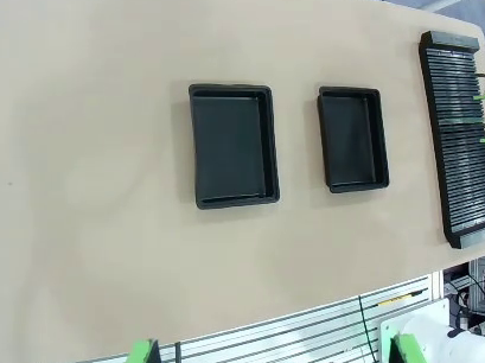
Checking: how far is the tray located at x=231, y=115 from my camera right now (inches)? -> About 26.7 in
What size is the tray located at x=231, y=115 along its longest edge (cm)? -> About 19.0 cm
